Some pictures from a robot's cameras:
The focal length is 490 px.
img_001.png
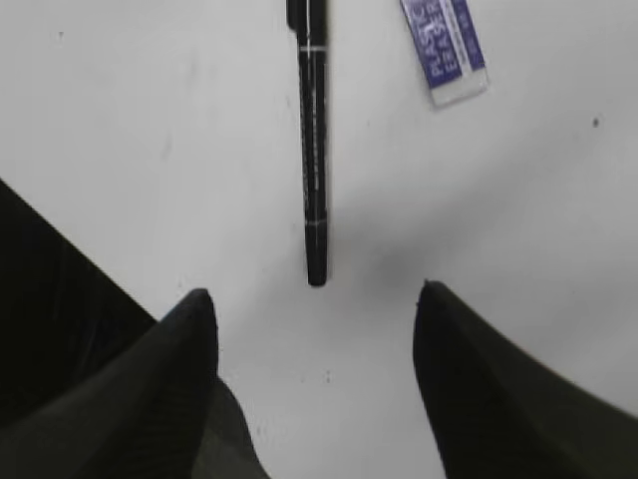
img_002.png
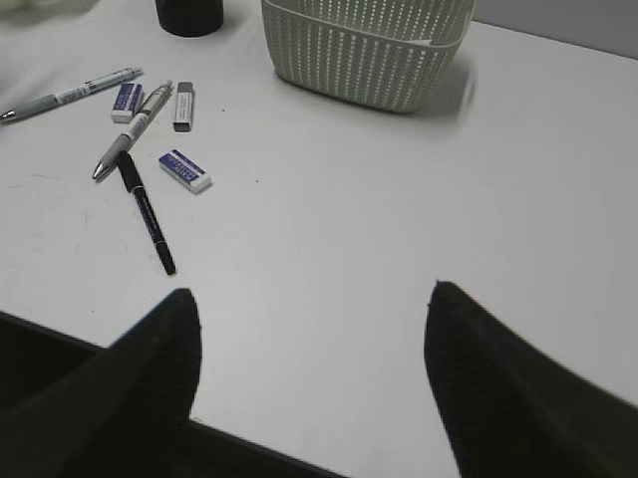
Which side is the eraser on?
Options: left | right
left
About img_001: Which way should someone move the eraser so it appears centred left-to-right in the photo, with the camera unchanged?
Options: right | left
left
